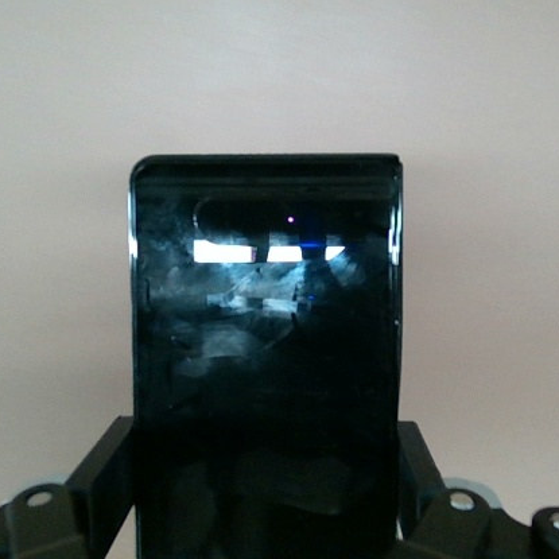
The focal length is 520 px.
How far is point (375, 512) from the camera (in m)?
0.134
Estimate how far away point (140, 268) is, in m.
0.134
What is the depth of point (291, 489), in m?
0.135
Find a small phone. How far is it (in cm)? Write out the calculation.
Location: (266, 282)
Opposite edges: (134, 356), (399, 356)
Apparent size = 399 − 134 = 265 px
Actual size ≈ 6.9 cm
Distance from the camera = focal length × actual size / apparent size = 520 × 6.9 / 265 = 13.5 cm
